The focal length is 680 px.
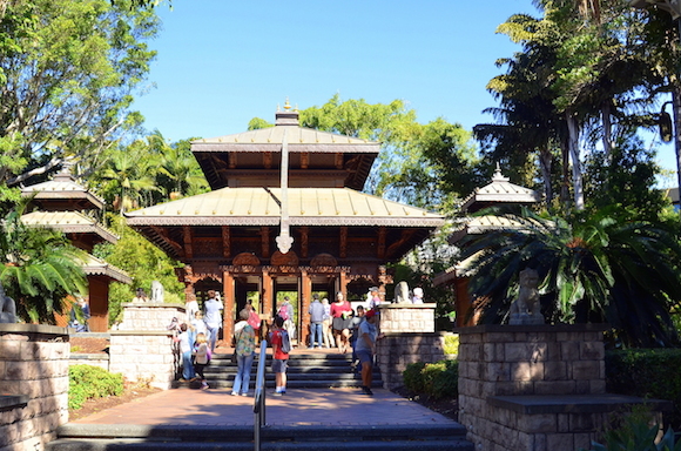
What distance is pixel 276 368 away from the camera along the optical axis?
1429cm

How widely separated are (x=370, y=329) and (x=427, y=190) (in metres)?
30.2

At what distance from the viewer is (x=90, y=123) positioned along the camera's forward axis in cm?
3333

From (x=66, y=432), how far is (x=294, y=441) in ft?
10.1

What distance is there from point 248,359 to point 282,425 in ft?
14.7

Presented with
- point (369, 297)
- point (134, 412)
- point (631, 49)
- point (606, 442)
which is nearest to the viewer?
point (606, 442)

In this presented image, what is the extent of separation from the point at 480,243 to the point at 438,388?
10.4 ft

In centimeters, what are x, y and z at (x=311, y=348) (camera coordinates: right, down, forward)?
(-93, 397, 2200)

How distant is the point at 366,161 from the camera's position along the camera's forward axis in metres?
25.7

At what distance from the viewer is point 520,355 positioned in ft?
26.9

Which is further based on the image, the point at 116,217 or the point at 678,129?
the point at 116,217

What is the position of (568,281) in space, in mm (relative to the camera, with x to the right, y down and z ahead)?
(3308, 812, 10016)

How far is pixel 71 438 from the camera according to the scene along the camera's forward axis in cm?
913

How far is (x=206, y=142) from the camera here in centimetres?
2389

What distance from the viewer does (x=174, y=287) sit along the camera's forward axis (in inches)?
1505

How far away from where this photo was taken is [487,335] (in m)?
8.45

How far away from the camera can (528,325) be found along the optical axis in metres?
8.17

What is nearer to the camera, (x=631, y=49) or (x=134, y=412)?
(x=134, y=412)

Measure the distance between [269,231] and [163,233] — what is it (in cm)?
353

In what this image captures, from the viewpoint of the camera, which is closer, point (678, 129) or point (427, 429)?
point (427, 429)

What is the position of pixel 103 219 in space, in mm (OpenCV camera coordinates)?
(-12806, -345, 36664)

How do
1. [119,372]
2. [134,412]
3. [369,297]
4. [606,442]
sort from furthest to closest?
[369,297], [119,372], [134,412], [606,442]

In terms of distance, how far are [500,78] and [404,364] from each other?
2681 centimetres
